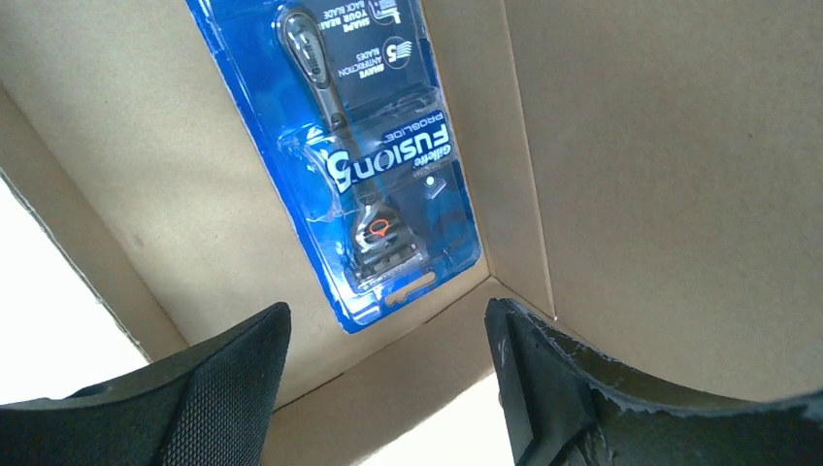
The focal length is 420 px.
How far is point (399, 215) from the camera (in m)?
0.223
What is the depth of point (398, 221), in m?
0.225
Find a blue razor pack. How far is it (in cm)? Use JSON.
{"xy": [327, 63], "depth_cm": 19.1}
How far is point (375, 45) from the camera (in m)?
0.199
